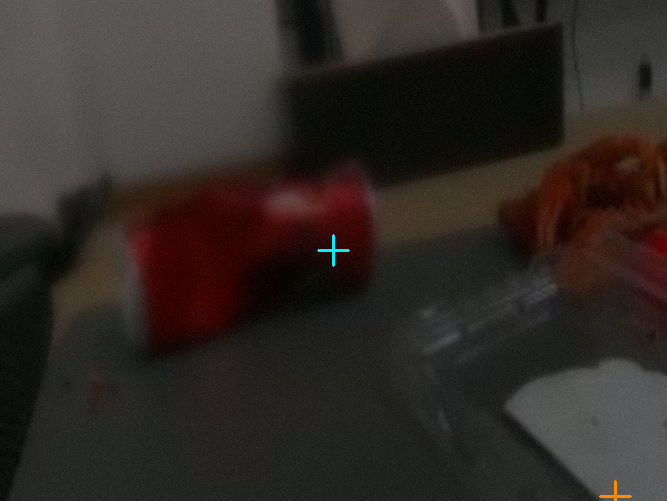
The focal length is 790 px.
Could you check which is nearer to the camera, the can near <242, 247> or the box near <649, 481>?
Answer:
The box
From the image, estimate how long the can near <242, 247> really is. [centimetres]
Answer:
13.8 centimeters
